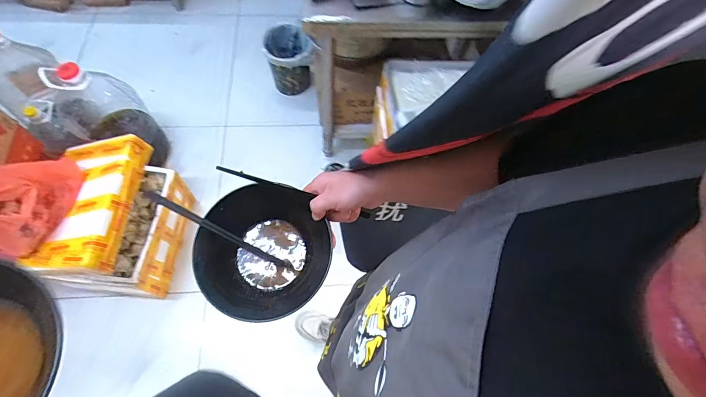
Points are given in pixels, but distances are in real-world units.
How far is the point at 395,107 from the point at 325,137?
2.032 feet

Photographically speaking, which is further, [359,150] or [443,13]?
[359,150]

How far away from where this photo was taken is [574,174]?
233mm

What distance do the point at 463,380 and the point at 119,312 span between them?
1.398 meters

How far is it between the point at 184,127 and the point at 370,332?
5.144 feet

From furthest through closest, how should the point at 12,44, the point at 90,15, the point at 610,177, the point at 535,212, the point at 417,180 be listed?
the point at 90,15, the point at 12,44, the point at 417,180, the point at 535,212, the point at 610,177

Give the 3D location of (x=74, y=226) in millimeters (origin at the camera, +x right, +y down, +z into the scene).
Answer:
(-775, 77, 974)

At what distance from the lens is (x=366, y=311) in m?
0.397

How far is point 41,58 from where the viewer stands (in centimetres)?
131.1

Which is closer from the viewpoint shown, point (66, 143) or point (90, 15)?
point (66, 143)

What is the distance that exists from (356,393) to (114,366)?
48.69 inches

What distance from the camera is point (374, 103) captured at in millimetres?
1386

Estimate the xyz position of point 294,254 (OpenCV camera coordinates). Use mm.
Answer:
(-88, 84, 527)

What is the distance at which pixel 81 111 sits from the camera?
1303 millimetres

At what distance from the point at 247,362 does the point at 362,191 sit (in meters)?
1.207

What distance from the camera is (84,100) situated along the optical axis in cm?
128.8

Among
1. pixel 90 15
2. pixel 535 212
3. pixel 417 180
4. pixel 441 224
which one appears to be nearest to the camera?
pixel 535 212

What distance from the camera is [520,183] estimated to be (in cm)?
25.9

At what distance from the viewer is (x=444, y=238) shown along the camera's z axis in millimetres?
322

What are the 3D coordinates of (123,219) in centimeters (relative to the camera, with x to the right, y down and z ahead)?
(-68.2, 6.2, 104.0)

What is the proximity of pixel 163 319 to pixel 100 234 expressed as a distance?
0.492m

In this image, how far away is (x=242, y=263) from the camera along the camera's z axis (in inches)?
20.67
